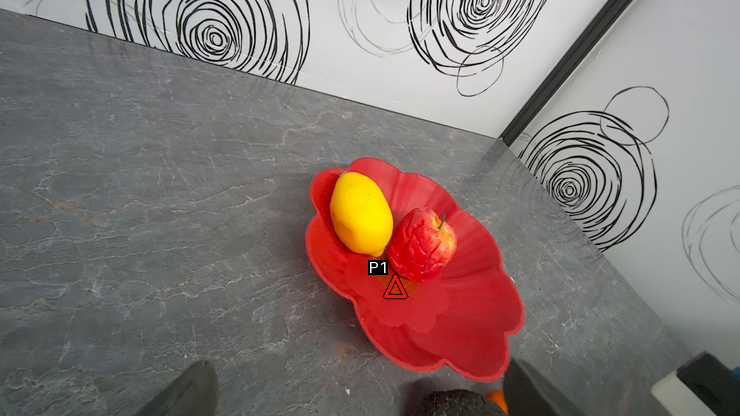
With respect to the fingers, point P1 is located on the right.
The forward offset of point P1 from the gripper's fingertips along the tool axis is 21 centimeters.
